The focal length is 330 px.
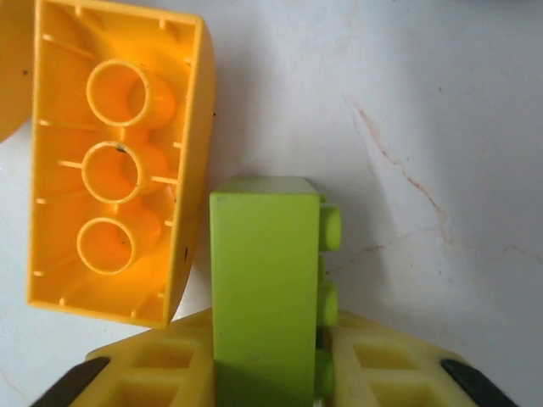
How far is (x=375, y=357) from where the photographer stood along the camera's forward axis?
0.237 ft

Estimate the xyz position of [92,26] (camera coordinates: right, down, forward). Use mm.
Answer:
(-37, -37, 69)

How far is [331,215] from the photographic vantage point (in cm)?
6.4

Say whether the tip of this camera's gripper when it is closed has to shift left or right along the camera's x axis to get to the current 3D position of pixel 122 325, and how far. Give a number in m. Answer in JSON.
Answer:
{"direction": "left", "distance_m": 0.045}

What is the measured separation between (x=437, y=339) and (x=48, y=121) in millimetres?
112

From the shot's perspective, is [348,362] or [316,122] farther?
[316,122]

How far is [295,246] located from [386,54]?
0.06m

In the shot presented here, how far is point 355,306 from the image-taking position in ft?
0.30

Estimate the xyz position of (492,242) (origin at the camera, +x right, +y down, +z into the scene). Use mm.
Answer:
(59, 11, 88)

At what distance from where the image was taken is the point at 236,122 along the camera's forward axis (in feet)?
0.28

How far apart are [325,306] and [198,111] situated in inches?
1.90

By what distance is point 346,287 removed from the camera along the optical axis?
0.302 feet

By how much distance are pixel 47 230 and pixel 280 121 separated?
0.198 feet

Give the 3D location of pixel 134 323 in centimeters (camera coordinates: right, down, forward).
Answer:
(-3.1, 2.7, 7.5)

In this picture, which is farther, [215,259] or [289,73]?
[289,73]

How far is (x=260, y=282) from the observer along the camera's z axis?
0.06m

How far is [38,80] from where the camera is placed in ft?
0.22

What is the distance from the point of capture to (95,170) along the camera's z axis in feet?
0.24

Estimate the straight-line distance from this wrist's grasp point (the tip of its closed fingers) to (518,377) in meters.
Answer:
0.07

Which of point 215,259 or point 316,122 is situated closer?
point 215,259

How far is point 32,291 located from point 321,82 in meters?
0.08

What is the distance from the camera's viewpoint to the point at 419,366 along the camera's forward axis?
6.2cm

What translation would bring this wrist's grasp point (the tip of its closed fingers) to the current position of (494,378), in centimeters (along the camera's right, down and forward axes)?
(6.3, 1.7, 0.1)

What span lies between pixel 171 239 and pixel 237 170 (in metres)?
0.03
